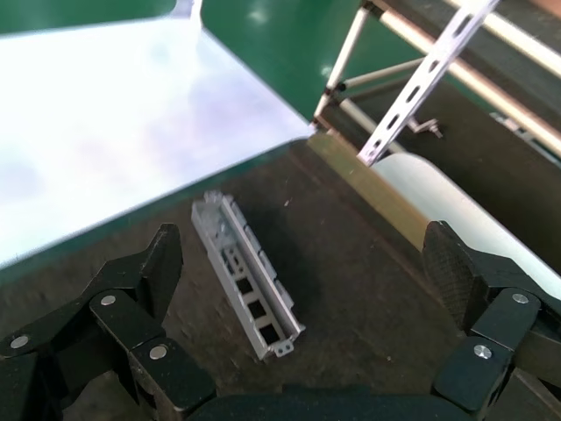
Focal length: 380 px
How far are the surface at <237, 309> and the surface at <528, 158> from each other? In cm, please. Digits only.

142

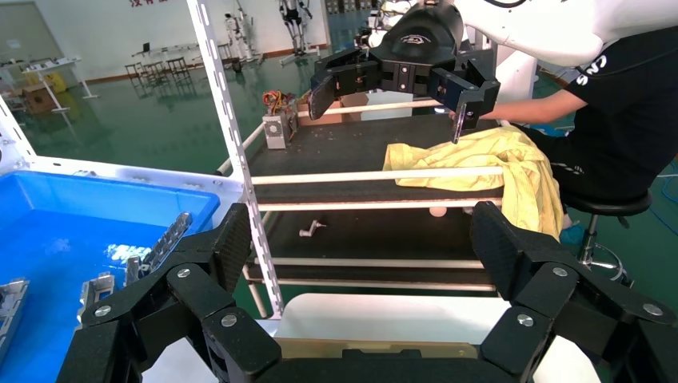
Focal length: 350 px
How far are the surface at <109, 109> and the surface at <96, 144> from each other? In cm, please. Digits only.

126

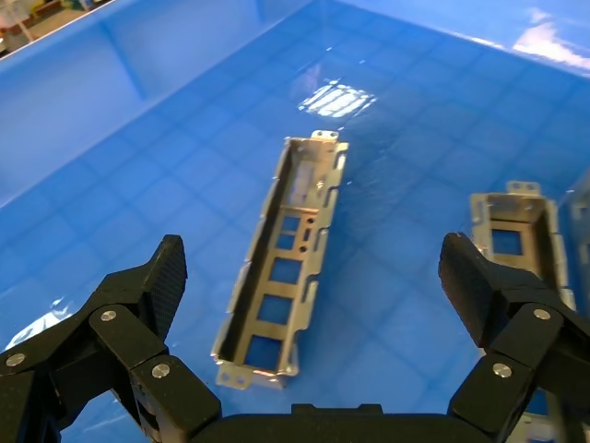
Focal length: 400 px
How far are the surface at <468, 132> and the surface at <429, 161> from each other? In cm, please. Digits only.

3

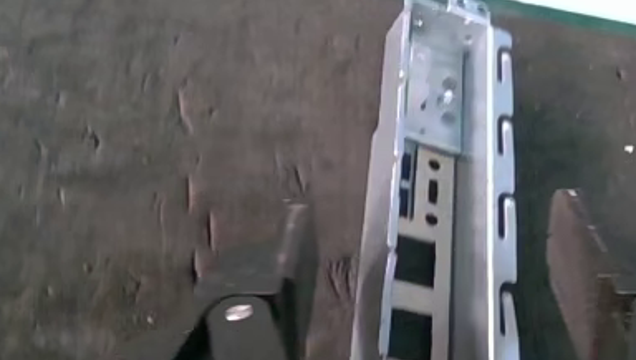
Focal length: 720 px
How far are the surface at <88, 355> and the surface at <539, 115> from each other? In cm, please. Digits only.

15

